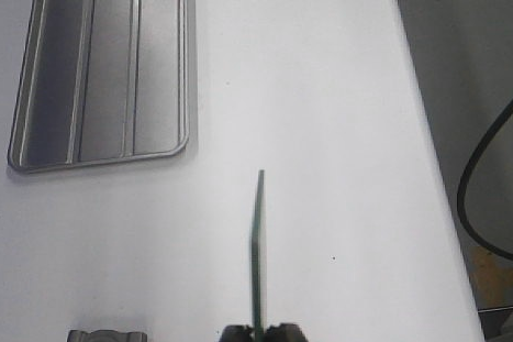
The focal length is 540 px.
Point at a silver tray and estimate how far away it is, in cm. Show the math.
Position in the image: (102, 98)
Endpoints: (20, 86), (187, 86)
Apparent size = 187 - 20 = 167 px
True size ~ 14.1 cm
Distance from the camera = focal length * true size / apparent size = 540 * 14.1 / 167 = 45.6 cm
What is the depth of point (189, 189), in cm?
40.2
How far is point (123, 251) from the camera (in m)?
0.387
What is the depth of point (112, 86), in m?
0.450
